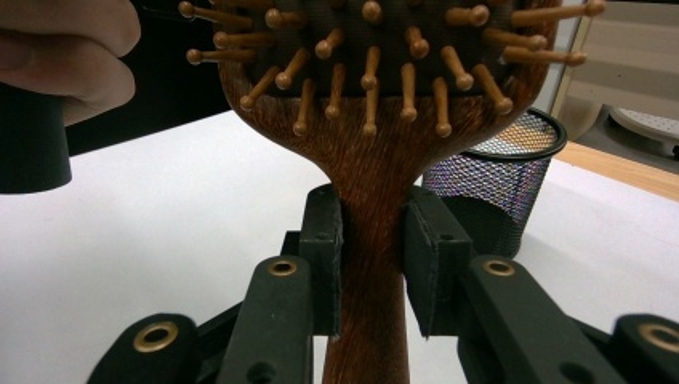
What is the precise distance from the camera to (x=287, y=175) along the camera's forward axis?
1.226 feet

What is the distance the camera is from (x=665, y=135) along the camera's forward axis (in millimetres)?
1458

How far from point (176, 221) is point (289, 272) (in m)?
0.287

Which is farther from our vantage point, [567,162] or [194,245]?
[567,162]

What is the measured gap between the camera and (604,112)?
5.818 feet

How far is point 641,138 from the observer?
1.588 m

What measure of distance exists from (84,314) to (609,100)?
1512 millimetres

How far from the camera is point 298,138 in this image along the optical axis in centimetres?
8.8

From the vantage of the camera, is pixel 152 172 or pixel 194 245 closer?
pixel 194 245

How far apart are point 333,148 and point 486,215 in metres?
0.177

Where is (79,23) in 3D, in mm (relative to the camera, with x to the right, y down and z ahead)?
(-69, -46, 92)

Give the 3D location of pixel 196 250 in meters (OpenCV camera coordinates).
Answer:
(-0.117, 0.047, 0.285)

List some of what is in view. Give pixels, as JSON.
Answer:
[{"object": "black mesh cup", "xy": [498, 181]}]

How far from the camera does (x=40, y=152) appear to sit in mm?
102

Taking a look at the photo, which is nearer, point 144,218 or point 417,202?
point 417,202

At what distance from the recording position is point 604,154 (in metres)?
0.413

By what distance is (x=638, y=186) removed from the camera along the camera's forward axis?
0.359 metres

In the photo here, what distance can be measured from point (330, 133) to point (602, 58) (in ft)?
4.747
